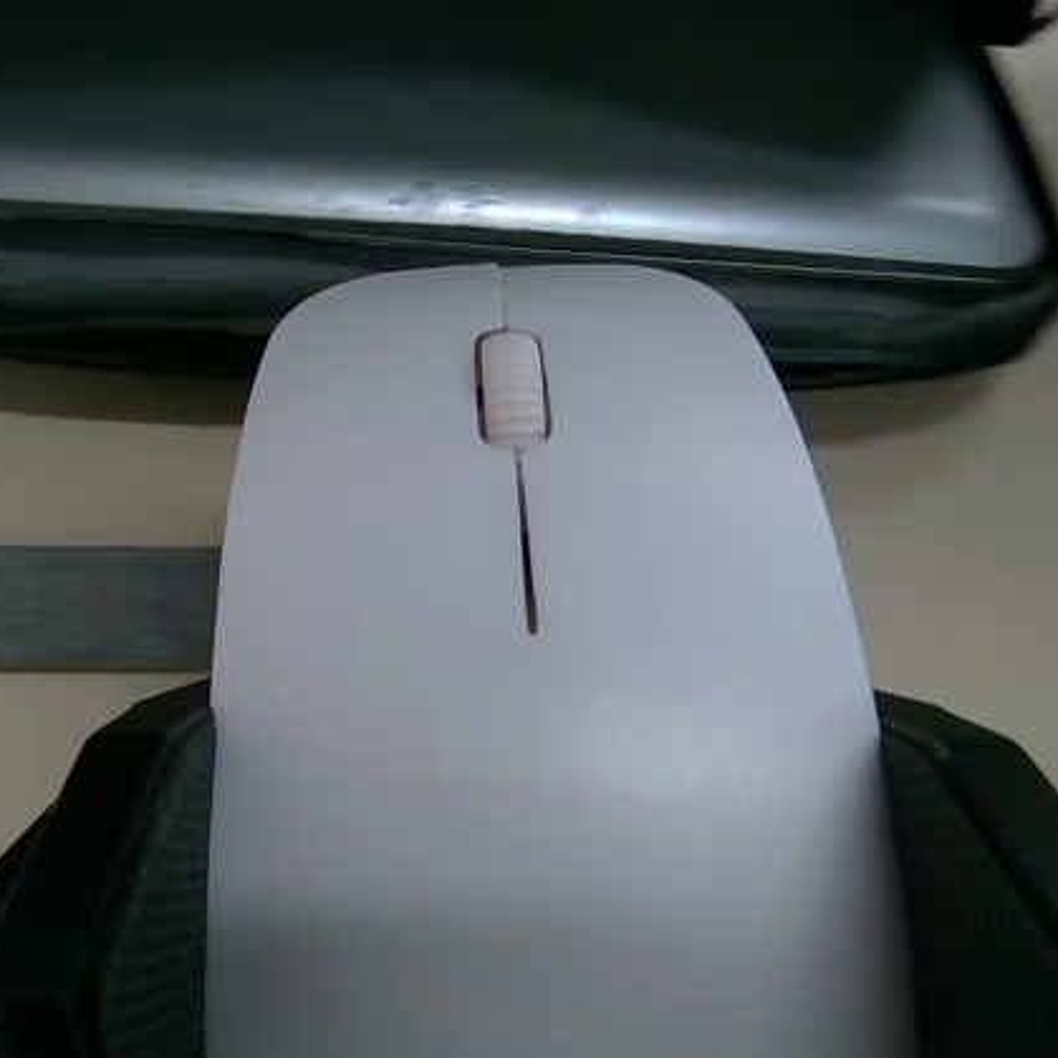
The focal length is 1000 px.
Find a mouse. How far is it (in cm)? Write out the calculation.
Location: (561, 945)
Edge pixels: (218, 738), (877, 738)
Span in the image = 877 − 218 = 659 px
Actual span ≈ 5.4 cm
Distance = focal length × actual span ÷ span in the image = 1000 × 5.4 ÷ 659 = 8.2 cm
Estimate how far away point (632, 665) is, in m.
0.083
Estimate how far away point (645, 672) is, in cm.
8.3
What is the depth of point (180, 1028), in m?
0.071
